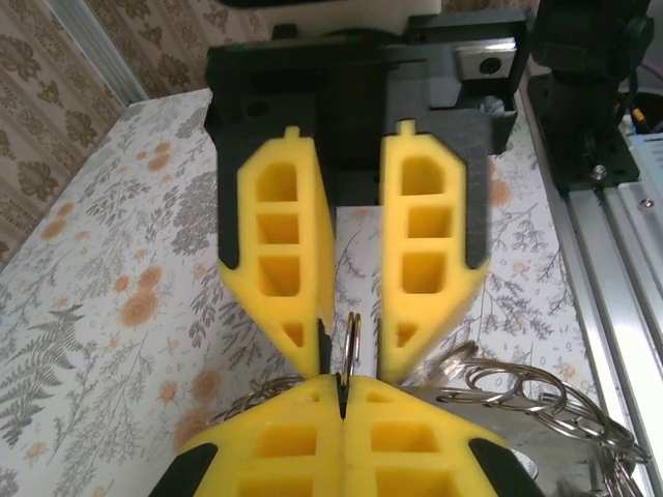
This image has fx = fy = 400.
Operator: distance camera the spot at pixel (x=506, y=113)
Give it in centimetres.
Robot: 12.8 centimetres.
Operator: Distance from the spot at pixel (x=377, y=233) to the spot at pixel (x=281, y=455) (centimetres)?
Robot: 36.0 centimetres.
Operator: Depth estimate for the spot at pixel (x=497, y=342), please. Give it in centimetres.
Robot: 32.0 centimetres.
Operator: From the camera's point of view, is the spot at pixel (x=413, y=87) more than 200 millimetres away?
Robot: No.
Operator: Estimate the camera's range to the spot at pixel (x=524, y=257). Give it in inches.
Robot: 14.2 inches.
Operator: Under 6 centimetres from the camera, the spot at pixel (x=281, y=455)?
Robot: No.
